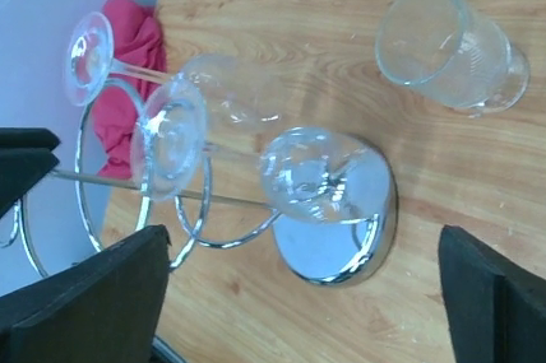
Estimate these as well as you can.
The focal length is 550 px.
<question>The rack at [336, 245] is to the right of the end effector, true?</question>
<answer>Yes.</answer>
